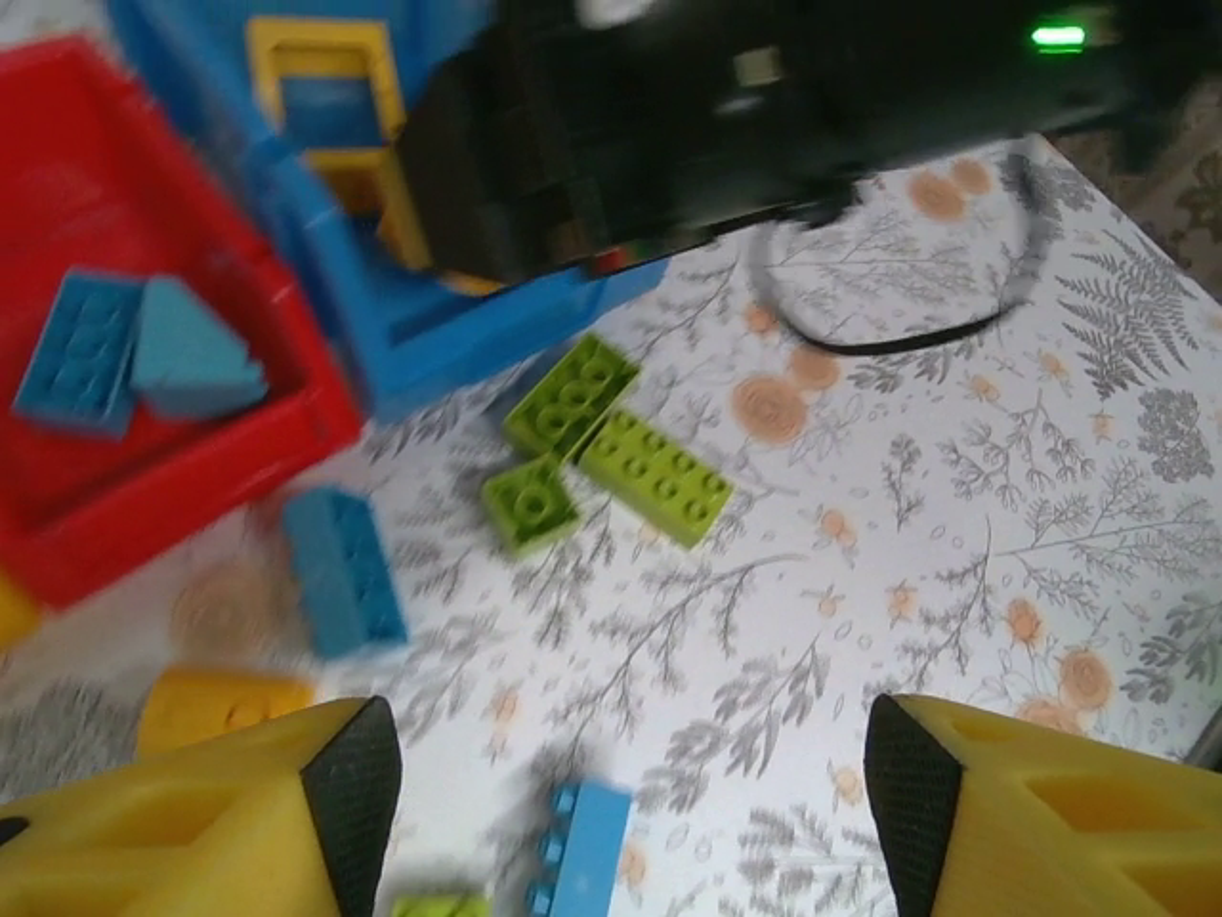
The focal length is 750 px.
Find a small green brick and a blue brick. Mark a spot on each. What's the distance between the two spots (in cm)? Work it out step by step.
Small green brick: at (631, 459), depth: about 32.6 cm
Blue brick: at (340, 572), depth: about 26.4 cm
Offset in the image plane: about 11.2 cm
Depth offset = 32.6 - 26.4 = 6.2 cm
Distance = sqrt(offset in the image plane^2 + depth offset^2) = sqrt(11.2^2 + 6.2^2) = 12.8 cm
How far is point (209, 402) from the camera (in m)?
0.292
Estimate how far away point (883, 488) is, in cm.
37.6
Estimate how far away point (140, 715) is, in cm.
26.2
